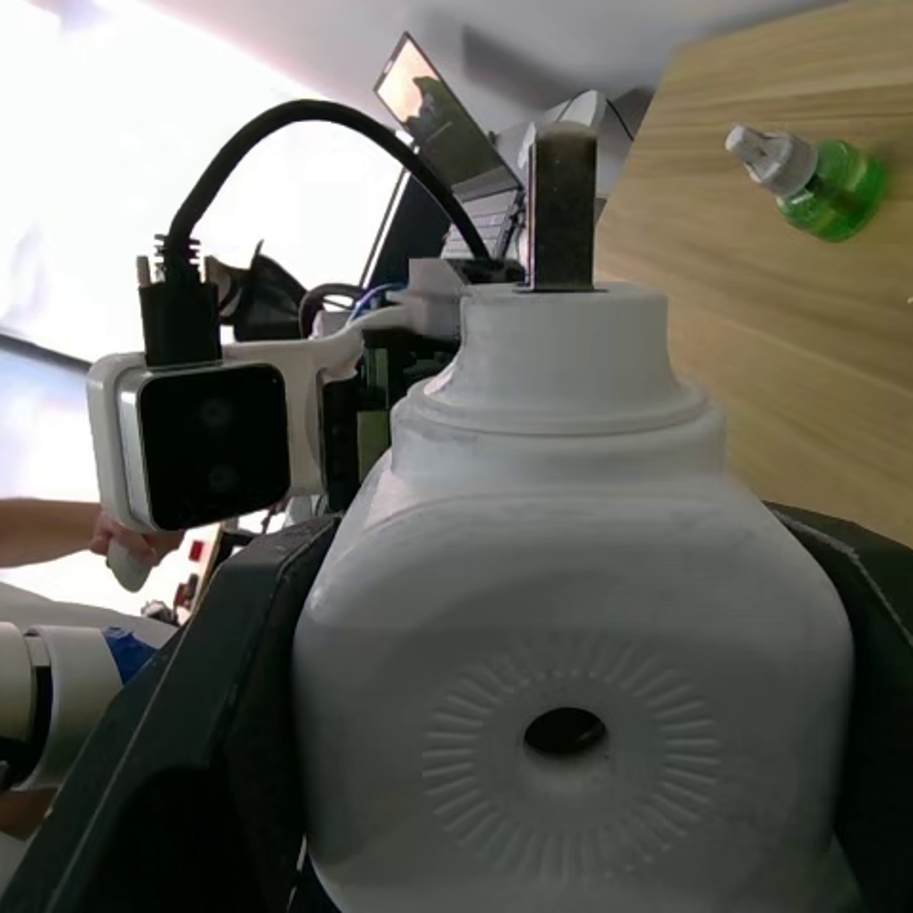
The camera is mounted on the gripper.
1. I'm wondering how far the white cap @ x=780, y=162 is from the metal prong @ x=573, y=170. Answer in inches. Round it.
About 13 inches
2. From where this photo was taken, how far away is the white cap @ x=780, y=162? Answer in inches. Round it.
About 14 inches
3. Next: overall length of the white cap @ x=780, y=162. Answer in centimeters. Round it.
About 5 centimeters
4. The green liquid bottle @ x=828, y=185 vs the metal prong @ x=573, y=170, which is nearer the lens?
The metal prong
